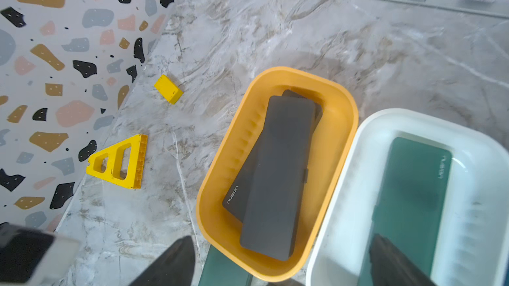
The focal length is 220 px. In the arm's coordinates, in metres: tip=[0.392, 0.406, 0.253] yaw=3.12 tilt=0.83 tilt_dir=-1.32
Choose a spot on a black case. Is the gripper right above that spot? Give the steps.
Black case: at (271, 218)
Going straight down, the gripper lands at: (326, 222)
Gap right in the picture ~ -0.071 m
Gap up in the picture ~ 0.000 m
Picture right, in the arm's axes = (cos(yaw), sin(yaw)) = (cos(3.12), sin(3.12)) = (-1.000, 0.022)
Picture up, in the arm's axes = (-sin(yaw), cos(yaw)) = (-0.022, -1.000)
Move = gap right * picture right + gap up * picture up = -0.071 * (-1.000, 0.022) + 0.000 * (-0.022, -1.000) = (0.071, -0.002) m
Target = tip + move = (0.392, 0.406) + (0.071, -0.002) = (0.463, 0.404) m
Length of the move = sqrt(0.071**2 + (-0.002)**2) = 0.071 m
Lined up (within 0.02 m)? 0.071 >= 0.02, so no
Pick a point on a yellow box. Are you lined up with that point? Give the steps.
Yellow box: at (168, 89)
Going straight down, the gripper lands at: (326, 222)
Gap right in the picture ~ -0.306 m
Gap up in the picture ~ 0.217 m
Picture right, in the arm's axes = (cos(yaw), sin(yaw)) = (cos(3.12), sin(3.12)) = (-1.000, 0.022)
Picture up, in the arm's axes = (-sin(yaw), cos(yaw)) = (-0.022, -1.000)
Move = gap right * picture right + gap up * picture up = -0.306 * (-1.000, 0.022) + 0.217 * (-0.022, -1.000) = (0.301, -0.224) m
Target = tip + move = (0.392, 0.406) + (0.301, -0.224) = (0.693, 0.182) m
Length of the move = sqrt(0.301**2 + (-0.224)**2) = 0.375 m
Lined up (within 0.02 m)? 0.375 >= 0.02, so no
